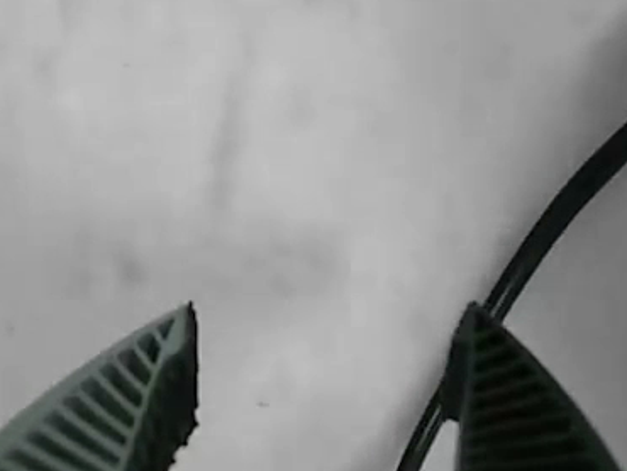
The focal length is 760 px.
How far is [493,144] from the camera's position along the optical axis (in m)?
0.157

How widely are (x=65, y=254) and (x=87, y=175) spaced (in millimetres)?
18

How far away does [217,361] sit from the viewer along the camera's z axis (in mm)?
161

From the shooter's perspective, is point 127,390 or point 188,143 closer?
point 127,390

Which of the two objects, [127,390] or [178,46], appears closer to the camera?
[127,390]

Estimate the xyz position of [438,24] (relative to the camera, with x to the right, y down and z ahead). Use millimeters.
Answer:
(25, -43, 156)

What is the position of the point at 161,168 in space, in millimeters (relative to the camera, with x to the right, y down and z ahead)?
(-32, -14, 161)

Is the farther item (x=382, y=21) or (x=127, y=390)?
(x=382, y=21)

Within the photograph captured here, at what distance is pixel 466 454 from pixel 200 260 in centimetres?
7.9

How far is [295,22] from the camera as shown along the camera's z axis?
158 mm

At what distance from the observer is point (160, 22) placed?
0.524 feet

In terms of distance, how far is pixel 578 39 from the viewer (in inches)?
6.11

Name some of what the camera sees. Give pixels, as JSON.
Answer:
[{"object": "thin black wire", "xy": [548, 226]}]

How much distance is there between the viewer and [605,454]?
0.096m

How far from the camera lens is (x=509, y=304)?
15.6 cm

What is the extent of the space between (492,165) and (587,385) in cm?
4.6

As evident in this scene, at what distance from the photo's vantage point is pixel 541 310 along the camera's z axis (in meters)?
0.157

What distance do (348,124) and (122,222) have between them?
0.052m
